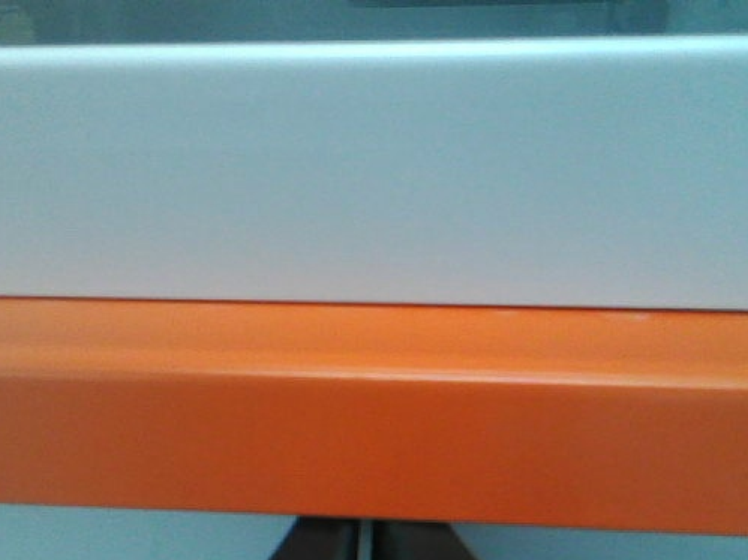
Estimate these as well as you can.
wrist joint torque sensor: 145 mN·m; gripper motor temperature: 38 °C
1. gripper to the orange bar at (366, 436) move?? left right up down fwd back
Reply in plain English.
Approximately 0.1 centimeters left, 2.8 centimeters up and 2.2 centimeters back.
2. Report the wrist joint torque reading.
145 mN·m
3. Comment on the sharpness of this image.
Soft and slightly blurry
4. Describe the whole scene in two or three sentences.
A smooth, pale blue-grey panel stretches across the view, with a glossy orange beam running along below it. A darker, blurry area shows above the panel. Under the beam is a pale surface with a dark shape at the bottom center.
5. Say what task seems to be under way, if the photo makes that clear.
Unclear; no task is evident
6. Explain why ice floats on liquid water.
Ice is less dense than liquid water because its molecules are spaced farther apart when frozen.
